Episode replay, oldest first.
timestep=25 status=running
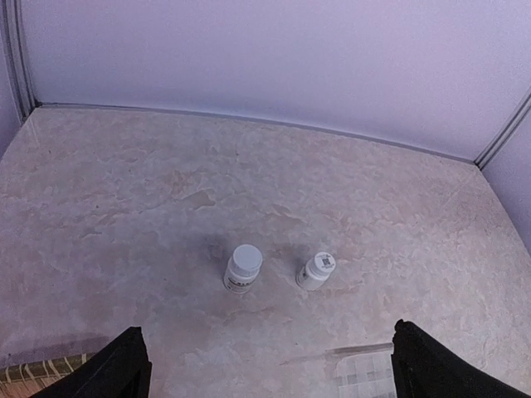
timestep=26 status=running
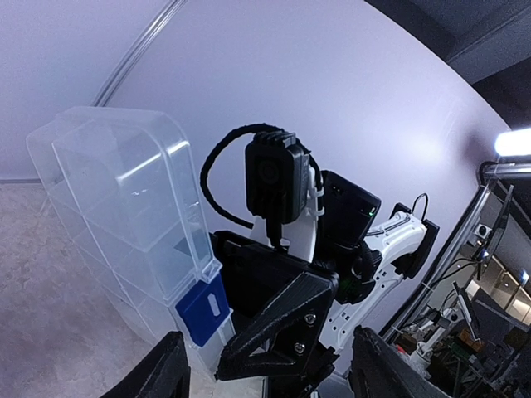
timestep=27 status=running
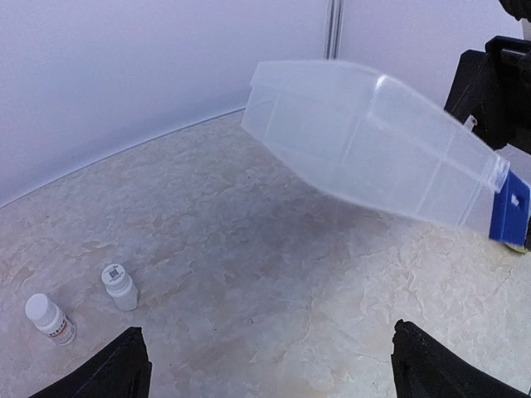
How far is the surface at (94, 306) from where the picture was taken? Roughly 269 millimetres from the viewpoint.
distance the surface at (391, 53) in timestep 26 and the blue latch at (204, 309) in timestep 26 Around 819 millimetres.
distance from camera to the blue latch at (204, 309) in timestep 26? The camera is 89 millimetres from the blue latch at (204, 309) in timestep 26.
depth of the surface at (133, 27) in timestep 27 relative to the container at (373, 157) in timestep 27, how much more Roughly 375 millimetres.
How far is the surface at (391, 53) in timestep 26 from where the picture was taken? It's about 683 millimetres away.
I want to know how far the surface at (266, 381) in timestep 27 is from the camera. The depth is 226 millimetres.
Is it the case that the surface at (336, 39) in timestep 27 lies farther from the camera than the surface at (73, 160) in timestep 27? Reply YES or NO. YES
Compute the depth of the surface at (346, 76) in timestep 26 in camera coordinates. Somewhere near 692 millimetres.
